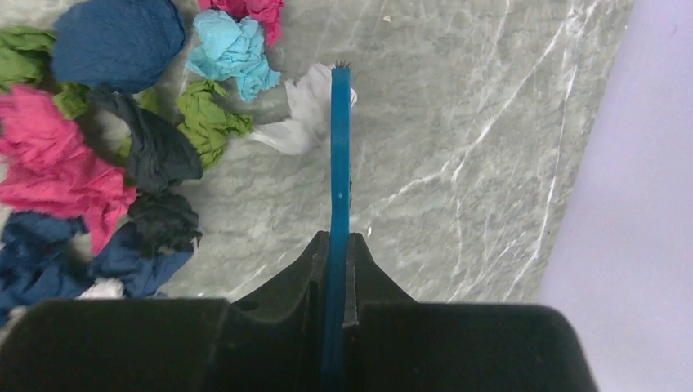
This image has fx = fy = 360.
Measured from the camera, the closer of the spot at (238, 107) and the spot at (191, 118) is the spot at (191, 118).
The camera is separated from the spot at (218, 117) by 18 cm.
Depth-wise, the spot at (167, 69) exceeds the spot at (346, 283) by 9 cm.
